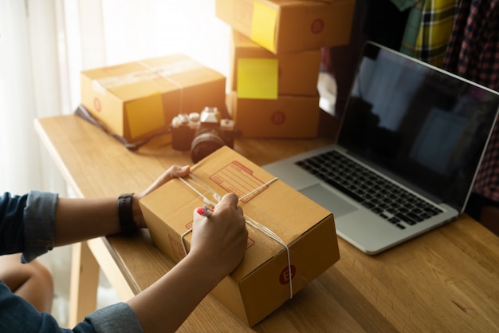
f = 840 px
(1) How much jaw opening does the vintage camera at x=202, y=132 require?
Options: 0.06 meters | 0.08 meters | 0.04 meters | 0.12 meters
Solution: 0.12 meters
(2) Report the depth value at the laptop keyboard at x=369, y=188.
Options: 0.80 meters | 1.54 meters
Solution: 1.54 meters
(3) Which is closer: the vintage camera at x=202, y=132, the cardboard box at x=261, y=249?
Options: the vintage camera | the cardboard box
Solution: the cardboard box
